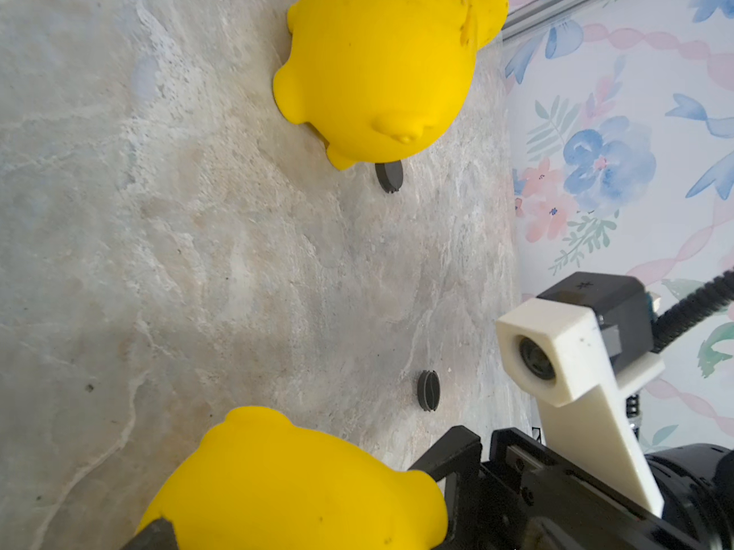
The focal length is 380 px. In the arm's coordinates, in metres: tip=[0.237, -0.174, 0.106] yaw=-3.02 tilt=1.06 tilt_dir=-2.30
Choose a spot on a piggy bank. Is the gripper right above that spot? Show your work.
Piggy bank: at (389, 32)
Going straight down, the gripper lands at: (326, 526)
Gap right in the image ≈ 0.053 m
Gap up in the image ≈ 0.182 m
Image right, in the arm's axes = (cos(yaw), sin(yaw)) = (cos(-3.02), sin(-3.02)) = (-0.993, -0.121)
Image up, in the arm's axes = (-sin(yaw), cos(yaw)) = (0.121, -0.993)
Move = gap right × image right + gap up × image up = 0.053 × (-0.993, -0.121) + 0.182 × (0.121, -0.993) = (-0.031, -0.187) m
Goal = tip + move = (0.237, -0.174) + (-0.031, -0.187) = (0.206, -0.361) m
Distance to move = √((-0.031)² + (-0.187)²) = 0.190 m
Lined up (within 0.02 m)? 0.190 ≥ 0.02, so no
